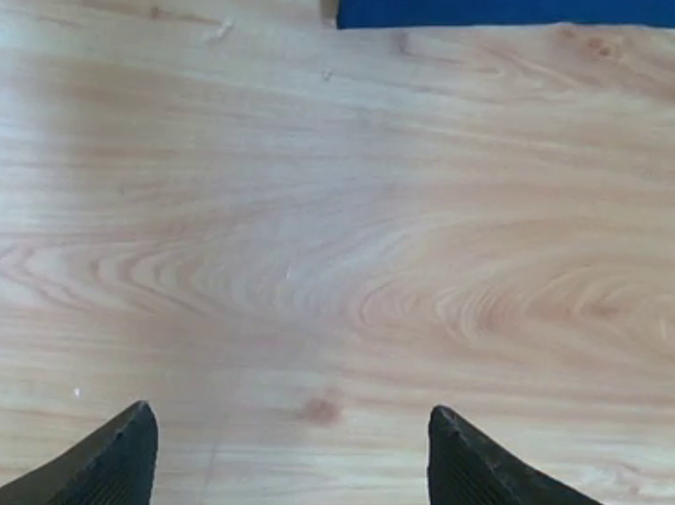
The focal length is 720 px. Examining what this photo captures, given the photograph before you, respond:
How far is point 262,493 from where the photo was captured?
29.2cm

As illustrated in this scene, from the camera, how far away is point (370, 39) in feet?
0.765

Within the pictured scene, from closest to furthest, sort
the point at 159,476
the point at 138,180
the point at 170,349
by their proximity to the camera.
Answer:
the point at 138,180 < the point at 170,349 < the point at 159,476

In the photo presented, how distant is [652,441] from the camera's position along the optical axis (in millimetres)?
351

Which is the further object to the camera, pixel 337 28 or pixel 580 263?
pixel 580 263

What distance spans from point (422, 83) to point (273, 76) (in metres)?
0.050

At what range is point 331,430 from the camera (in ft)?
0.951

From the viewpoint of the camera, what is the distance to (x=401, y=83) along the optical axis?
24.2cm

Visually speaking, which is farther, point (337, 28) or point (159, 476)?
point (159, 476)

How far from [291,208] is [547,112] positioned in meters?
0.097

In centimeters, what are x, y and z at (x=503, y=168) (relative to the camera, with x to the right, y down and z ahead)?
(5.9, -3.0, 26.5)

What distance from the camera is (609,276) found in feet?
0.986

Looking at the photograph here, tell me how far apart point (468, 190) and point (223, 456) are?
0.139m

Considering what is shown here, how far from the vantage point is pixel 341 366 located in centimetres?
27.8

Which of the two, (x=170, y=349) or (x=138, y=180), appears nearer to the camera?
(x=138, y=180)

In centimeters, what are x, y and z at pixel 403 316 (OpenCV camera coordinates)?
(2.5, 2.5, 27.8)

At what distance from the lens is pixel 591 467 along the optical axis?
34.6 cm

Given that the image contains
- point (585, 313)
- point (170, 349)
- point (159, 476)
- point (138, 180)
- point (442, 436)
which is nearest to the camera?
point (442, 436)

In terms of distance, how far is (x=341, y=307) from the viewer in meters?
0.268

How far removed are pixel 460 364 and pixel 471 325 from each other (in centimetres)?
1.8

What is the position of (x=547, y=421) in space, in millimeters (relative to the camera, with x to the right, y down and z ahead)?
(95, 77, 324)

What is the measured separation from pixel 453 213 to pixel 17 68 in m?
0.152

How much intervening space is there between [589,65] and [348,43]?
8.8cm
